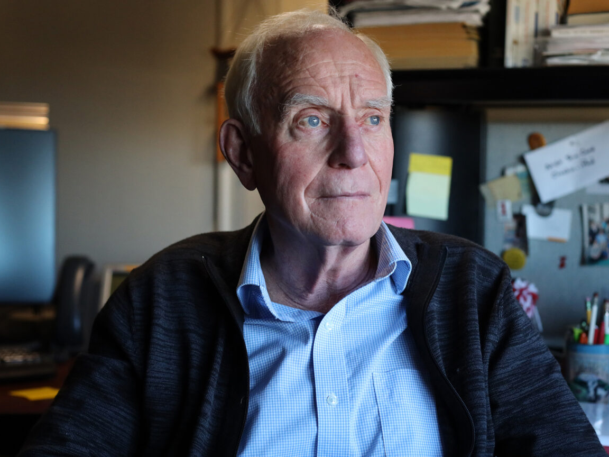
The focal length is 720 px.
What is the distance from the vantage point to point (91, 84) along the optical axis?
3.01m

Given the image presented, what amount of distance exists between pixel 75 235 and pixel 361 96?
216cm

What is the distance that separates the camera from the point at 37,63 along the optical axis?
9.79 feet

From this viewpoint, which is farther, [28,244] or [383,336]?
[28,244]

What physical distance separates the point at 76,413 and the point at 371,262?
0.54 meters

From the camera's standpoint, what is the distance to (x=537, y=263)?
1.82 meters

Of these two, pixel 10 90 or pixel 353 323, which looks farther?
pixel 10 90

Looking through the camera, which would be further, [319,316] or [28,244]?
[28,244]

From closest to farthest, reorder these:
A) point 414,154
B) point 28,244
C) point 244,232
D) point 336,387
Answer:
point 336,387
point 244,232
point 414,154
point 28,244

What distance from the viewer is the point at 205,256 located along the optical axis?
128cm

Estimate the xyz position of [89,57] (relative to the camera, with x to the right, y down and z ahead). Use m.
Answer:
(-0.88, -0.70, 3.00)

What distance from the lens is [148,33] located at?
9.90 ft

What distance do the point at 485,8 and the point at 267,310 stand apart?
0.85 meters

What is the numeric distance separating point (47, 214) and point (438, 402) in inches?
55.3

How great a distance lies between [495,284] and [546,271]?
2.26 feet

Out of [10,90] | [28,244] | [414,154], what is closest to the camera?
[414,154]

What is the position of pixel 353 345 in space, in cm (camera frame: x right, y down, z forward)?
(8, 19, 116)

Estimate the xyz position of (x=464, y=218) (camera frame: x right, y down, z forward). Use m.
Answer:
(0.40, -0.02, 1.81)

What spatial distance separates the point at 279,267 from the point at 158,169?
6.24 ft

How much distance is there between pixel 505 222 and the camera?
72.5 inches

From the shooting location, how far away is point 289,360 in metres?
1.14

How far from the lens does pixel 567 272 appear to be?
1.79m

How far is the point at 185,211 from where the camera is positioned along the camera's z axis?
3.06 m
